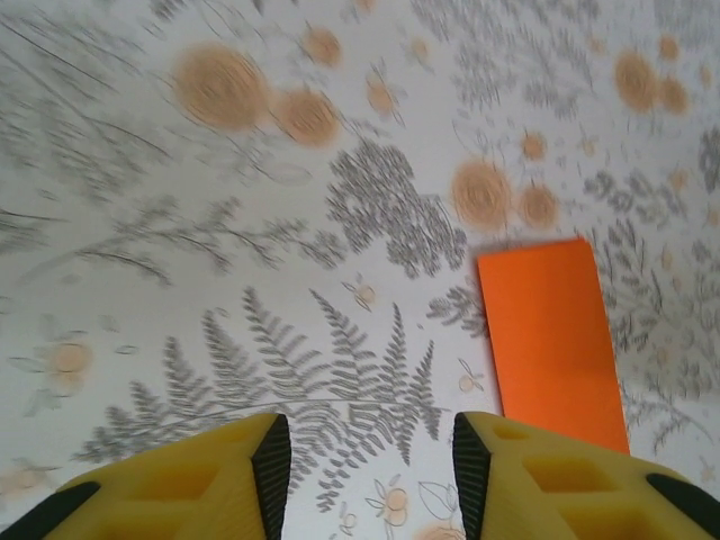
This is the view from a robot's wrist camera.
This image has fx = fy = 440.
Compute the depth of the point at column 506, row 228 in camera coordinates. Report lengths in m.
Looks like 0.254 m.
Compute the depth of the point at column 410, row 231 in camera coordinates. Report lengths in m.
Looks like 0.229 m.
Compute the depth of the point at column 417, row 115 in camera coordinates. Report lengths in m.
Looks like 0.239 m.
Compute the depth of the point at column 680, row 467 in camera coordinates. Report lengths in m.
Looks like 0.290 m.
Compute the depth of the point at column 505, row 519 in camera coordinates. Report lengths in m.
Looks like 0.062 m.
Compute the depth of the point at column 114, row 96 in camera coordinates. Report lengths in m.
Looks like 0.181 m.
